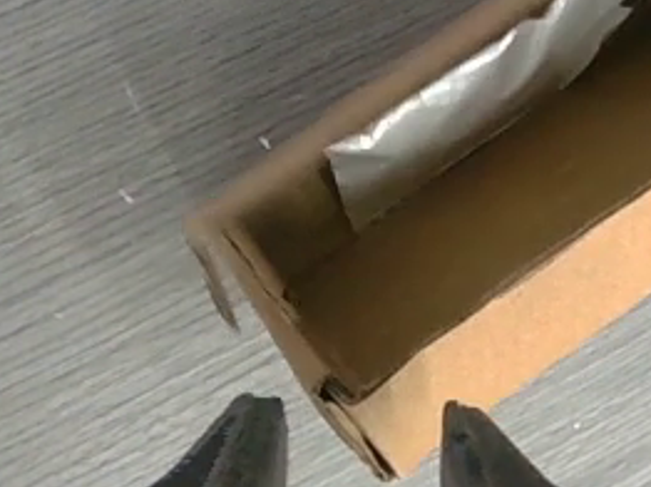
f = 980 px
**Question:** Between the point at x=408, y=282 and the point at x=160, y=408, which is at greater depth?
**Answer:** The point at x=160, y=408.

**Question:** What's the 3D distance the point at x=229, y=115 to the point at x=140, y=359 in cm? No need to be exact.
**Answer:** 6 cm.

**Question:** Now find how far the point at x=160, y=408 is from the point at x=448, y=195. (Unit: cm) No need to be exact.
**Answer:** 9 cm.

**Question:** Find the depth of the point at x=227, y=172. (Unit: cm) No need to be exact.
**Answer:** 23 cm.

**Question:** Length of the straight line joining the point at x=540, y=132 and the point at x=408, y=282 in cm? No need to be exact.
**Answer:** 5 cm.

**Question:** How far does the camera sit from the point at x=140, y=359 in cm? No need to be exact.
**Answer:** 24 cm.

**Question:** is the camera less than 50 cm away from the point at x=540, y=132
True or false?
**Answer:** True.

